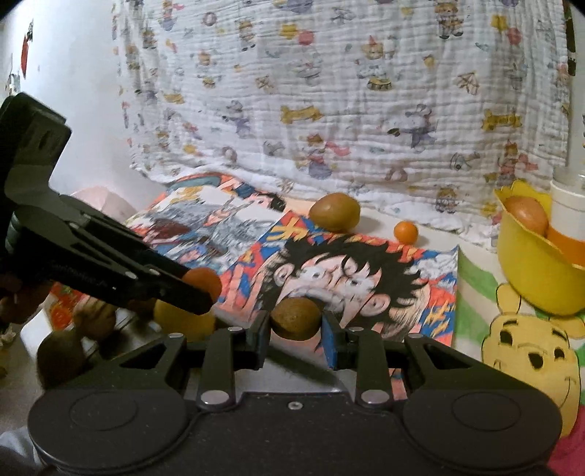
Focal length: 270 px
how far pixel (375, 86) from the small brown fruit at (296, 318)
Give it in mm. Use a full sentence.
Measured point to point, pixel (375, 86) and the small brown fruit at (296, 318) are 345 millimeters apart.
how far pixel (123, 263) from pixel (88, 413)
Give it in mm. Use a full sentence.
Measured point to point, pixel (123, 263) and pixel (88, 413) are 116 millimeters apart.
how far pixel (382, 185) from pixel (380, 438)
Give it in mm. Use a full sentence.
Measured point to point, pixel (382, 185) and pixel (380, 438) are 414 millimeters apart.
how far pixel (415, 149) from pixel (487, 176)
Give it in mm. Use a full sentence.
Measured point to point, pixel (415, 149) and pixel (487, 176) are 119 millimeters apart.
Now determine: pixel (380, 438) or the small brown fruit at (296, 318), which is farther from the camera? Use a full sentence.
Checking pixel (380, 438) against the small brown fruit at (296, 318), the farther from the camera turns out to be the small brown fruit at (296, 318).
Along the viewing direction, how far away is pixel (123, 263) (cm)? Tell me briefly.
The depth of pixel (123, 263) is 13.7 centimeters.
